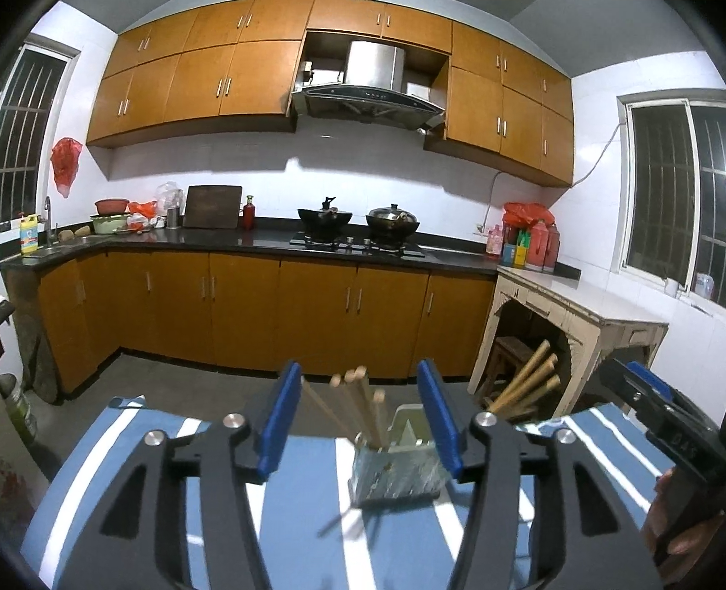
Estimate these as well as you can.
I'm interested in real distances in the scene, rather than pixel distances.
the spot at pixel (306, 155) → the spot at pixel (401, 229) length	827 millimeters
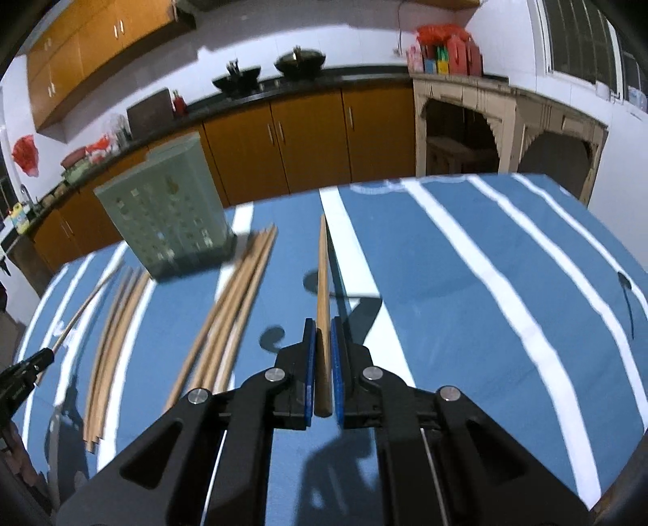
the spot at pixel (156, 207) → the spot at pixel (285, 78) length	1496 millimeters
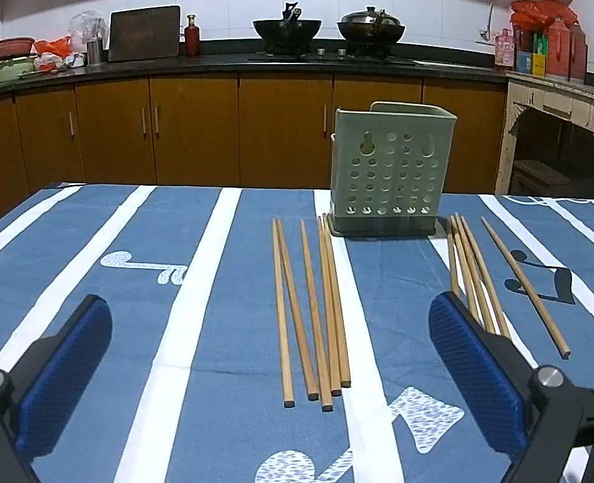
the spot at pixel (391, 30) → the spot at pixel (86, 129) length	1453 millimeters
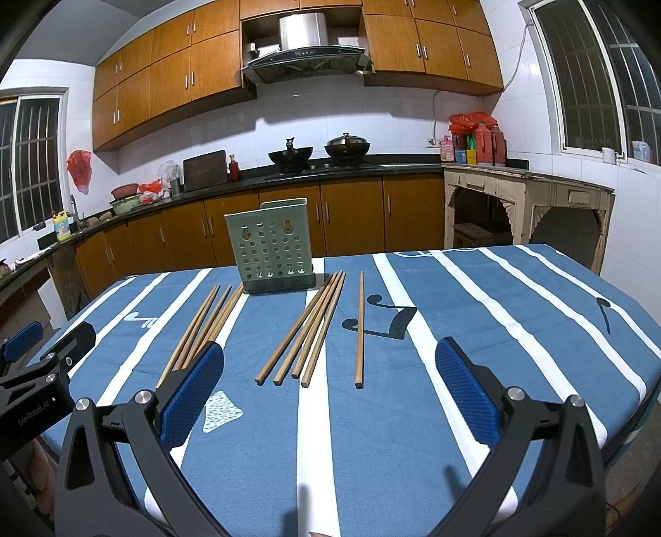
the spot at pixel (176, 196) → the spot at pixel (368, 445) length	2125 millimeters
